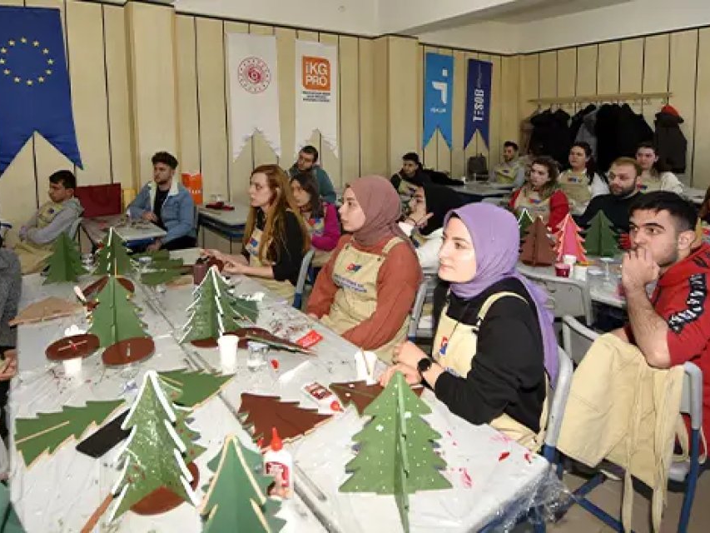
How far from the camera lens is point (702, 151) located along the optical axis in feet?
27.0

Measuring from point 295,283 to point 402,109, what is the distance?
529 centimetres

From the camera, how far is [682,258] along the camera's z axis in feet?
7.93

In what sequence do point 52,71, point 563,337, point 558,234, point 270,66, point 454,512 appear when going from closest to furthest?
point 454,512 → point 563,337 → point 558,234 → point 52,71 → point 270,66

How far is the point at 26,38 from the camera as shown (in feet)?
19.0

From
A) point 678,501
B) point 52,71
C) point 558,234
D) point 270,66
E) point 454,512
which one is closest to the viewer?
point 454,512

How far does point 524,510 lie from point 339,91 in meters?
7.22

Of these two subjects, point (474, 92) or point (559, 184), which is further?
point (474, 92)

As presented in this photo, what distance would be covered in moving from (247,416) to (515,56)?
9.75 m

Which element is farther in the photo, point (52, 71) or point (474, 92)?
point (474, 92)

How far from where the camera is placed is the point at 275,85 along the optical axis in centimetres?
742

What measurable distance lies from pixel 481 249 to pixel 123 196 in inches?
211

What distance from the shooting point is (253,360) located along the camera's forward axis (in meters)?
2.12

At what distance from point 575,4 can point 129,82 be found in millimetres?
6311

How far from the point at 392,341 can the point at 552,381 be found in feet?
3.19

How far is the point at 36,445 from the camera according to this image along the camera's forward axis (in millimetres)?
1595

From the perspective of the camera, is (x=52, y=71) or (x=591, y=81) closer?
(x=52, y=71)

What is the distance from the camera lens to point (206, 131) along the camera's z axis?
699 centimetres

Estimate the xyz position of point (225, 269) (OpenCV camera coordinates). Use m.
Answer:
(-0.76, 0.02, 3.52)

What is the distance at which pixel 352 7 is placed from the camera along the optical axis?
7.88 meters

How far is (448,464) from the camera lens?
154cm

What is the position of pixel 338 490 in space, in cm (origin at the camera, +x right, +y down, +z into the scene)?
(-4, 53, 142)

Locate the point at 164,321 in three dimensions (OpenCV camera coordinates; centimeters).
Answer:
(-86, 24, 267)
